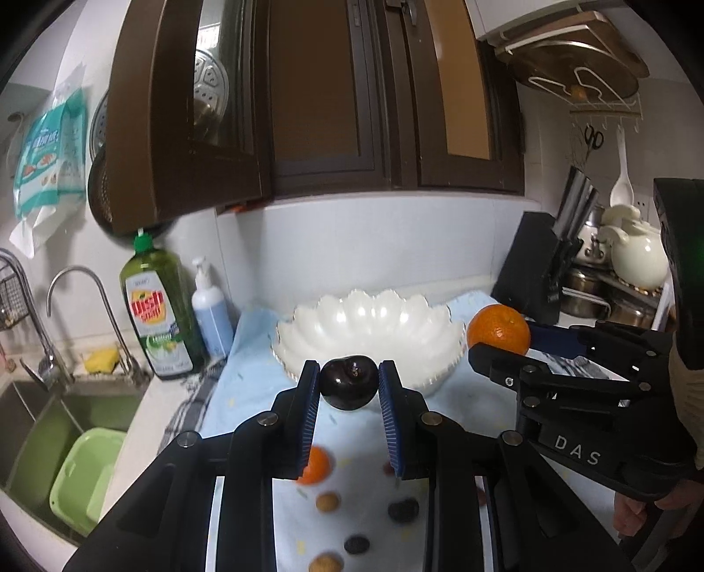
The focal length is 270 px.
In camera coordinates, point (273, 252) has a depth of 0.465 m.
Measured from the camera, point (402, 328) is 0.473 m away.
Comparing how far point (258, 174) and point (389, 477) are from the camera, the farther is point (258, 174).
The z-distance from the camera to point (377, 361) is 0.417 m.
